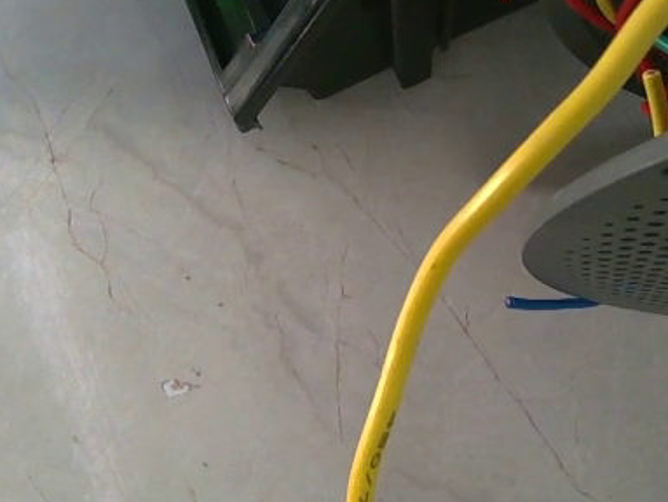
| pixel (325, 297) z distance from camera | 21.6 centimetres |
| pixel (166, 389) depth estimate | 21.5 centimetres |
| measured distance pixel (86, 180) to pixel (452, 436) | 14.5 centimetres |
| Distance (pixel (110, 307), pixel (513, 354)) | 12.9 centimetres |
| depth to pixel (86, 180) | 23.2 centimetres |
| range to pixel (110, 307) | 22.3 centimetres |
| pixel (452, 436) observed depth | 20.4 centimetres |
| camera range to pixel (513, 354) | 20.7 centimetres |
